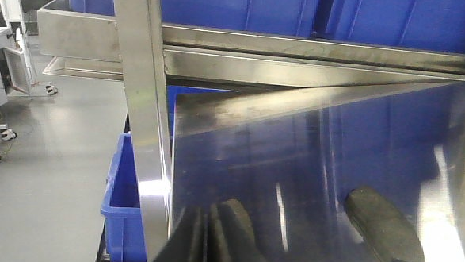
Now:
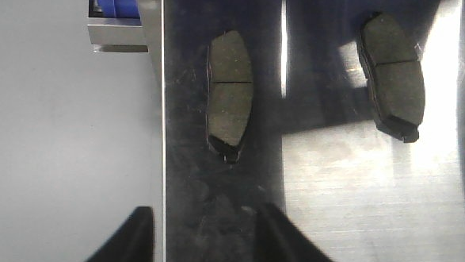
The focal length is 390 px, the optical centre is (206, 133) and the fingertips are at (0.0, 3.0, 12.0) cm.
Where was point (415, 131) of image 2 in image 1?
out of view
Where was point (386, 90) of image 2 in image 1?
[381, 239]
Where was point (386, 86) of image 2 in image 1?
[380, 236]
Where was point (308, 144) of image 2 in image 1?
out of view
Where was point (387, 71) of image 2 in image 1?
[378, 225]
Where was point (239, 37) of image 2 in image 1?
[239, 203]
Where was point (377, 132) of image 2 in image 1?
out of view
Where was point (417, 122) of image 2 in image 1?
out of view
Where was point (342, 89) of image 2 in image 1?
[341, 244]
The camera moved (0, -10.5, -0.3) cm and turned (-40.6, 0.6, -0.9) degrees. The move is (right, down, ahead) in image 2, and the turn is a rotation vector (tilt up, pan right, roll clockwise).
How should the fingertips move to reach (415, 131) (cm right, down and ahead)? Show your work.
In image 1: out of view, so can't triangulate
Depth by eye ≈ 29.1 cm
Right of the camera = (x − centre x) × depth ÷ focal length = (415 − 206) × 29.1 ÷ 390 = 15.6 cm
Down from the camera = (y − centre y) × depth ÷ focal length = (131 − 133) × 29.1 ÷ 390 = -0.1 cm
From the fingertips = (right, down, depth) − fingertips = (15.6, -0.1, 29.1) − (0.0, 3.0, 12.0) = (15.6, -3.1, 17.1) cm
Between the fingers? no
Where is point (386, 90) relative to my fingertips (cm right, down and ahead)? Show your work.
In image 1: (381, 239)
Lens distortion: small
Corrected for the turn = (381, 239) rotated by (40.6, -0.6, 0.9) degrees = (388, -49)
Disparity in y = -49 − 90 = -139 px
Pixels from centre = -49 − 133 = -182 px
Depth = (focal length × move down − pixels from centre × move ahead) ÷ disparity = (390 × (-10.5) − (-182) × (-0.3)) ÷ (-139) = (-4095 − 54.6) ÷ (-139) = -4149.6 ÷ (-139) = 29.9 cm
Right of the camera = (x − centre x) × depth ÷ focal length = (386 − 206) × 29.9 ÷ 390 = 13.8 cm
Down from the camera = (y − centre y) × depth ÷ focal length = (90 − 133) × 29.9 ÷ 390 = -3.3 cm
From the fingertips = (right, down, depth) − fingertips = (13.8, -3.3, 29.9) − (0.0, 3.0, 12.0) = (13.8, -6.3, 17.9) cm
Between the fingers? no
